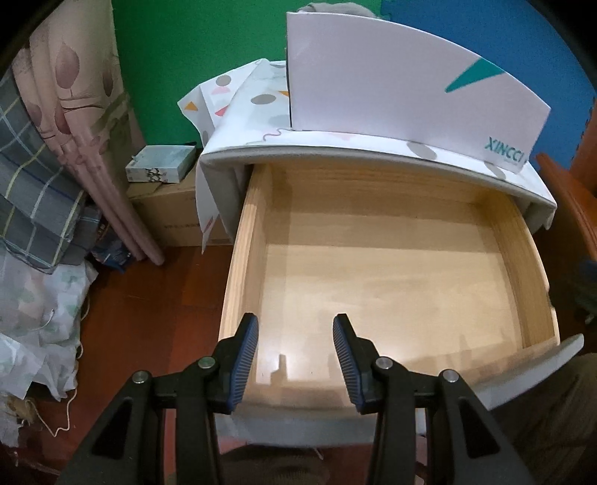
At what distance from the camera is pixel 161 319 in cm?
54.9

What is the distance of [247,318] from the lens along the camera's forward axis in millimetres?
109

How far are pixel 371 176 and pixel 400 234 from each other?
3.75 inches

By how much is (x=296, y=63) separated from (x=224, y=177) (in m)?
0.13

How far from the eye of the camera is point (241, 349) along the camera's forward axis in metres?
0.09

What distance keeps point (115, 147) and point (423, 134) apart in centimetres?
59.6

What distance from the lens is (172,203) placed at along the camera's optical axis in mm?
494

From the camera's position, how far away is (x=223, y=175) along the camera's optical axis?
0.20 meters

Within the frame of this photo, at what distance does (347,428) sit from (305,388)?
11.2 cm

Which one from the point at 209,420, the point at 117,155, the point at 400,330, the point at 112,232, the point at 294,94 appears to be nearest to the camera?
the point at 209,420

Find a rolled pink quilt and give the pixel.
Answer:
(82, 131)

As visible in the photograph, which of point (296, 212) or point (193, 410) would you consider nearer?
point (193, 410)

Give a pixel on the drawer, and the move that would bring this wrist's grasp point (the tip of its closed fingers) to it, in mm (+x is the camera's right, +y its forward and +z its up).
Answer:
(246, 239), offset (-43, 75, 50)

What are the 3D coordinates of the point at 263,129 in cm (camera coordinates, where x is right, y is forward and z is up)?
(-2.9, 18.9, 11.9)

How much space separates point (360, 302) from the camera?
0.807 ft

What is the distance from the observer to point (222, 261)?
63.6 centimetres

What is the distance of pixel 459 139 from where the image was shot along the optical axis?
162mm

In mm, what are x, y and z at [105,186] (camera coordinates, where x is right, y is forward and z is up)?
(-380, 326, 141)

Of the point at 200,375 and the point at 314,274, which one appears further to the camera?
the point at 314,274
